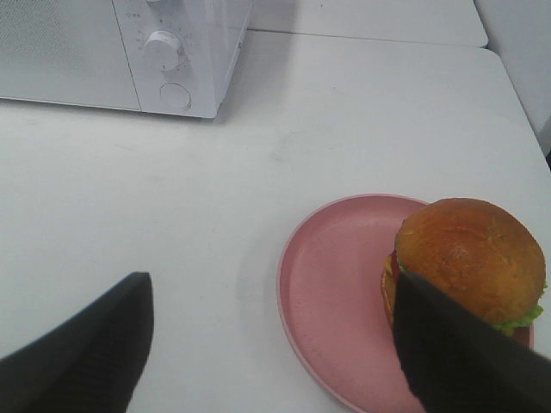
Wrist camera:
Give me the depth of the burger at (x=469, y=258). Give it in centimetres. 27.2 cm
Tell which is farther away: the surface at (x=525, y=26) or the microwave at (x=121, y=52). the surface at (x=525, y=26)
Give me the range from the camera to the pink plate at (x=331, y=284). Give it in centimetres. 38.8 cm
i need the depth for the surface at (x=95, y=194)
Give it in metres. 0.460 m
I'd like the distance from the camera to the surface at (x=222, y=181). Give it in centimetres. 47.6 cm
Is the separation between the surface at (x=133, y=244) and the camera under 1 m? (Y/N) Y
